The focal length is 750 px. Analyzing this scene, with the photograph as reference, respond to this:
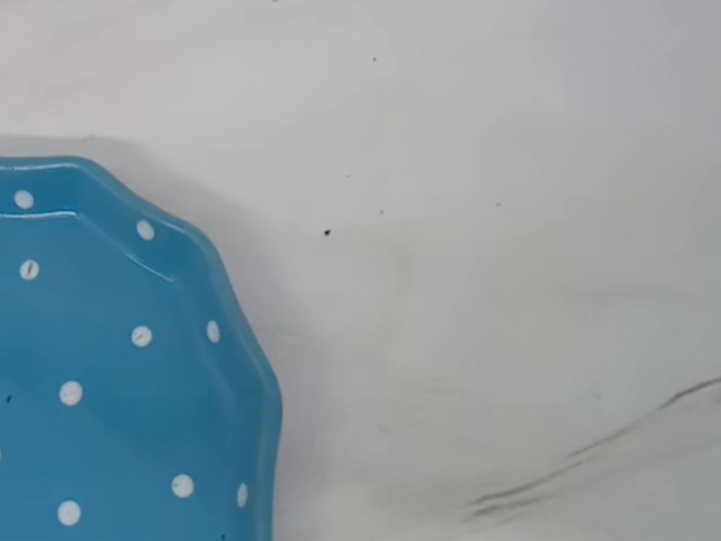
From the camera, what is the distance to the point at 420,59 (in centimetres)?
30.2

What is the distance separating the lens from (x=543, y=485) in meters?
0.248

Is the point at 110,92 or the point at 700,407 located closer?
the point at 700,407

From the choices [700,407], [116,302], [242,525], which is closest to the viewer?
[242,525]

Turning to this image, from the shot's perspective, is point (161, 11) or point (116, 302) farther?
point (161, 11)

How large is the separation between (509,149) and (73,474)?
0.178 metres

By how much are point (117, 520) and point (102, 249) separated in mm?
85

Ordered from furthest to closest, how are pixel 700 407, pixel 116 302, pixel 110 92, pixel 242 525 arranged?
pixel 110 92 > pixel 700 407 > pixel 116 302 > pixel 242 525

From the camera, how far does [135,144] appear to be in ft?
0.910

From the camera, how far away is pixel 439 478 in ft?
0.801

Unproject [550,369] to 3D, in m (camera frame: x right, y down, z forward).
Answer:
(0.054, 0.030, 0.262)

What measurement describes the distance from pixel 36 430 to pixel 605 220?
19.4 cm

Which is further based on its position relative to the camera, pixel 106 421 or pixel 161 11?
pixel 161 11

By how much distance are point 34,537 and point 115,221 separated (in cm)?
10.0

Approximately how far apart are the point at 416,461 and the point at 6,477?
0.425 feet

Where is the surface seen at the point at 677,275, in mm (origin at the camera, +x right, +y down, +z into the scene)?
(91, 5, 279)

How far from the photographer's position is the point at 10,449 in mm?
217

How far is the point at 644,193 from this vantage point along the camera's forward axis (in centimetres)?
28.9

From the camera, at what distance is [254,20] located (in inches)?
11.92

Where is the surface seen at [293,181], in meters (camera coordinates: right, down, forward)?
(-0.026, -0.029, 0.278)

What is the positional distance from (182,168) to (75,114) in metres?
0.048

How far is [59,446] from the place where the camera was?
220 mm

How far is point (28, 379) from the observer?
22.6cm
